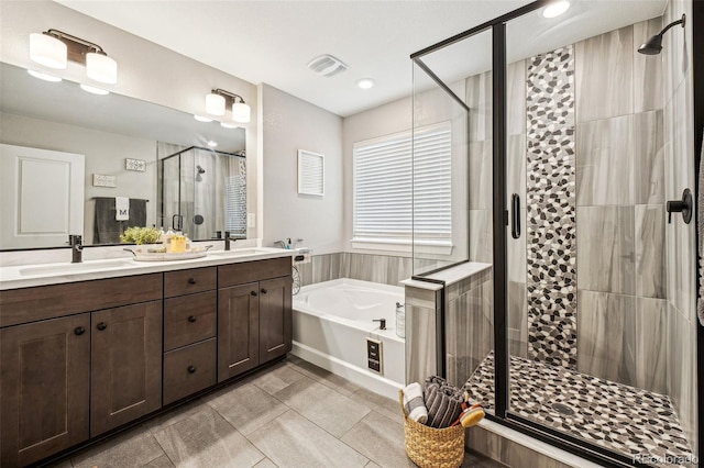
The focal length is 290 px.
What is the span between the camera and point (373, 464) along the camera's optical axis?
4.72 ft

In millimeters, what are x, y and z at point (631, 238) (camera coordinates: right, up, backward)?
(1685, -30, -1729)

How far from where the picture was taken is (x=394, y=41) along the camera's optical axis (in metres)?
2.22

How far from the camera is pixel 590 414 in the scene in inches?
60.8

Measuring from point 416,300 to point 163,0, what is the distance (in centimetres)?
244

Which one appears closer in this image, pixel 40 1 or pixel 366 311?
pixel 40 1

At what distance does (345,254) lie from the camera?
3.70 meters

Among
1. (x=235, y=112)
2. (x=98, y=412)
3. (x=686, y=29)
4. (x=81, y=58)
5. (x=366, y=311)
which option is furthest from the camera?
(x=366, y=311)

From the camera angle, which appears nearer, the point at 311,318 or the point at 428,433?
the point at 428,433

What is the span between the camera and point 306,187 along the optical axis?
327cm

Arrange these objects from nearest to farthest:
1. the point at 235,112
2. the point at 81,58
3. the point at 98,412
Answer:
the point at 98,412 → the point at 81,58 → the point at 235,112

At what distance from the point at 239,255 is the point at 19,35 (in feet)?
5.88

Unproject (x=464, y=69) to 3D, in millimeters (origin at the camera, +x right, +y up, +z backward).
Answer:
(741, 1080, -1888)

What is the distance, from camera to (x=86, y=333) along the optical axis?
1473 mm

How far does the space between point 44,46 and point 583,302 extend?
12.1 ft

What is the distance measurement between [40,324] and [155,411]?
81 centimetres

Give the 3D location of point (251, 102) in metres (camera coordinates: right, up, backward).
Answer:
(-1.01, 1.31, -2.87)

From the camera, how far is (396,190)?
325cm

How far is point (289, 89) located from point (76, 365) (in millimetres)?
2755

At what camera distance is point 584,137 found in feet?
6.07

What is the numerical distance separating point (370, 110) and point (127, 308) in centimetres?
306

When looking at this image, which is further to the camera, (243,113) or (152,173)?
(243,113)

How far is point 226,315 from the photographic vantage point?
2080mm
